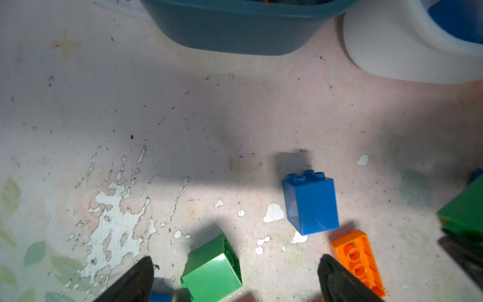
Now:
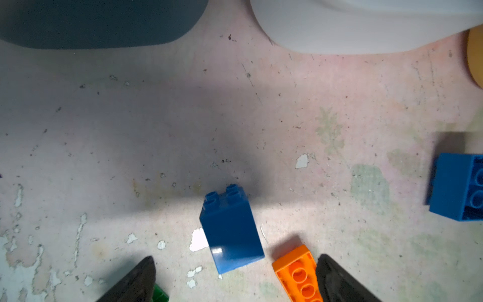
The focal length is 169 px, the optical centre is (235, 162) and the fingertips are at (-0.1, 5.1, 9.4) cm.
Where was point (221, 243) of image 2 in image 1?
[308, 210]
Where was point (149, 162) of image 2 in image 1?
[245, 143]
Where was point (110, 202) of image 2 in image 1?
[208, 171]
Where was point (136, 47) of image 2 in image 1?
[252, 55]
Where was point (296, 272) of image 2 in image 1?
[351, 253]
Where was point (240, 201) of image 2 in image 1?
[324, 179]
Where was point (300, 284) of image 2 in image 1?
[354, 263]
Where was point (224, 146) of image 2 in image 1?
[304, 138]
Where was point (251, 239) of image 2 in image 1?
[331, 211]
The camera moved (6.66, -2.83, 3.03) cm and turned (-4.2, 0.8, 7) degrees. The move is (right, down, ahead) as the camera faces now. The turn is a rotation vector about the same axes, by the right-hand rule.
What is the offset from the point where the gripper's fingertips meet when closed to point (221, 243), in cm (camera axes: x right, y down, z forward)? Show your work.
Match in image 1: (308, 210)
Lens distortion: small
Corrected for the turn = (308, 210) rotated by (4.2, -0.8, -7) degrees = (309, 188)
Parallax in x = 309 - 221 = 88 px
Pixels from centre = 309 - 235 = 74 px
Depth = (focal length * move right - pixels from centre * move ahead) / parallax = (169 * 6.66 - 74 * 3.03) / 88 = (1125.54 - 224.22) / 88 = 901.32 / 88 = 10.2 cm
Right of the camera ~ -0.9 cm
Down from the camera ~ 4.6 cm
From the fingertips = (right, down, depth) - fingertips = (-0.9, 4.6, 10.2) - (-0.1, 5.1, 9.4) = (-0.8, -0.5, 0.8) cm
If I closed now, would that point be between the fingertips? maybe
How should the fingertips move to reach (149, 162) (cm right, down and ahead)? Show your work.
Match in image 1: (245, 143)
Lens distortion: small
Corrected for the turn = (245, 143) rotated by (4.2, -0.8, -7) degrees = (240, 129)
Parallax in x = 240 - 149 = 91 px
Pixels from centre = 240 - 235 = 5 px
Depth = (focal length * move right - pixels from centre * move ahead) / parallax = (169 * 6.66 - 5 * 3.03) / 91 = (1125.54 - 15.15) / 91 = 1110.39 / 91 = 12.2 cm
Right of the camera = (x - centre x) * depth / focal length = (149 - 235) * 12.2 / 169 = -6.2 cm
Down from the camera = (y - centre y) * depth / focal length = (162 - 162) * 12.2 / 169 = 0.0 cm
From the fingertips = (right, down, depth) - fingertips = (-6.2, 0.0, 12.2) - (-0.1, 5.1, 9.4) = (-6.1, -5.1, 2.8) cm
If I closed now, would that point be between the fingertips? no
